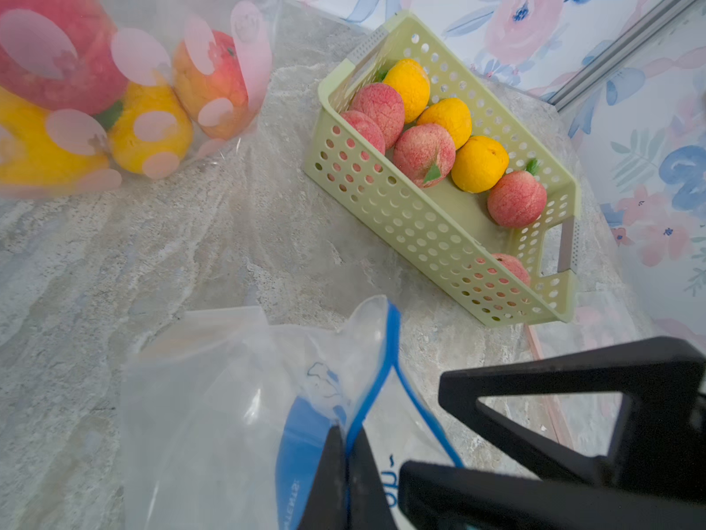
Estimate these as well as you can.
**Which object has the greater depth, the surface at (40, 210) or the surface at (601, 165)?**
The surface at (601, 165)

**Which object has the greater depth, the surface at (174, 108) or the surface at (681, 392)?**
The surface at (174, 108)

**Which object has the greater depth, the surface at (451, 23) or the surface at (440, 167)?**
The surface at (451, 23)

**What's the camera depth reading for the surface at (306, 154)? I need it in meters.**
Approx. 0.280 meters

**Calculate the distance from the surface at (451, 23) to the surface at (601, 165). I need it in meters.**
Approx. 0.427 meters

**How far does the surface at (681, 392) sit from the surface at (306, 154)? I need it in meters.**
Approx. 0.273 meters

